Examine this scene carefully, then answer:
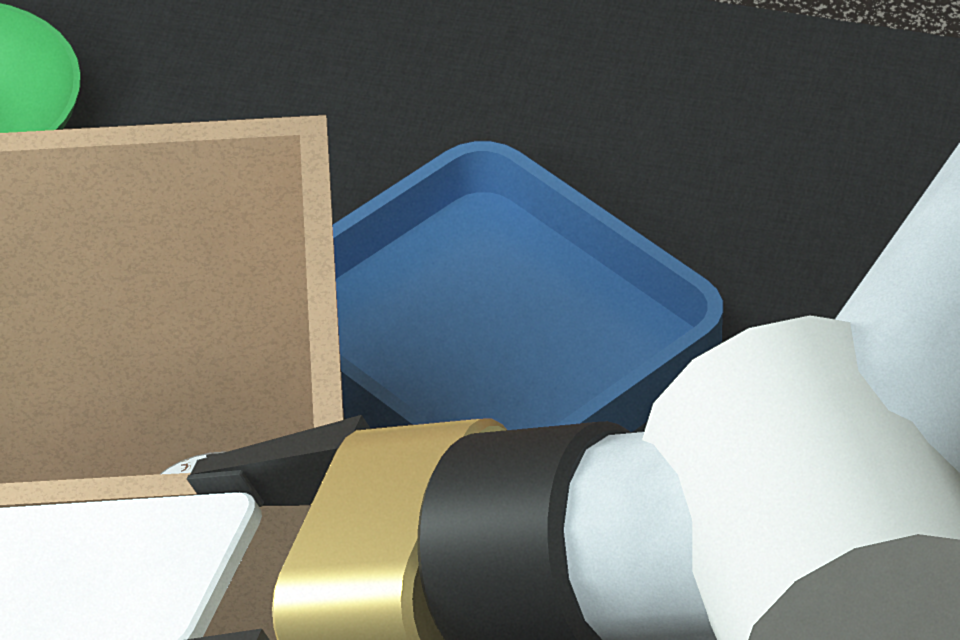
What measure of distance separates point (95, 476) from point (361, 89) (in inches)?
11.98

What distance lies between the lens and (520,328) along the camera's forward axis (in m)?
1.90

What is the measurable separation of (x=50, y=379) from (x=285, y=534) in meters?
0.24

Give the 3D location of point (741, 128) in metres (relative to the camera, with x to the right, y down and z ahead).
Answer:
(0.122, -0.089, 1.993)

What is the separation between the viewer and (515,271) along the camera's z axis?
6.308 feet

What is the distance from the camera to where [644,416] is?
6.083 ft

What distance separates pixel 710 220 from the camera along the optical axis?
1.95 m

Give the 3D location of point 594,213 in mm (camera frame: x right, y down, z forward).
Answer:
(51, -48, 1912)

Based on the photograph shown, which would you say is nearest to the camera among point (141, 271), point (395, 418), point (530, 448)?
point (530, 448)

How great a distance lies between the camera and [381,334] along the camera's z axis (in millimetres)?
1895

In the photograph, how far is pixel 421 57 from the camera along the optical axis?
203.4cm

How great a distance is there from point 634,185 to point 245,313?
294 millimetres

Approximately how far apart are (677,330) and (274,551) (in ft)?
1.27

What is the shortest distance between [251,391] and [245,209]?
0.335 ft

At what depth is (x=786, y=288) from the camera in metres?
1.92

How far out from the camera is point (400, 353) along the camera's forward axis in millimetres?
1886

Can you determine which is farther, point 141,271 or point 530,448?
point 141,271

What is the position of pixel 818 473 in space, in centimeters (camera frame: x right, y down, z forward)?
(9.6, 4.4, 121.8)

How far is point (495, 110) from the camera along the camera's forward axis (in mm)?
2006

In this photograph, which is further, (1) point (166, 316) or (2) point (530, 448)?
(1) point (166, 316)

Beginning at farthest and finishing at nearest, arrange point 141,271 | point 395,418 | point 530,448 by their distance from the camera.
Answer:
point 395,418, point 141,271, point 530,448

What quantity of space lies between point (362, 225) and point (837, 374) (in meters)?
0.69
